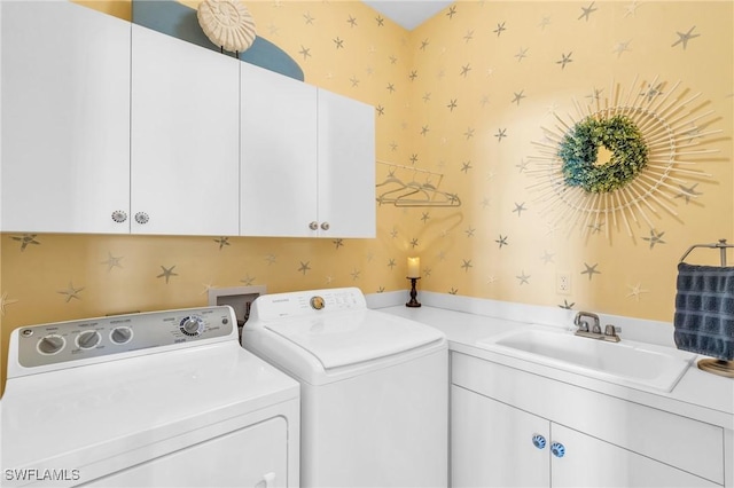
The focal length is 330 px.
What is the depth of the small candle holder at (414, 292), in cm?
229.1
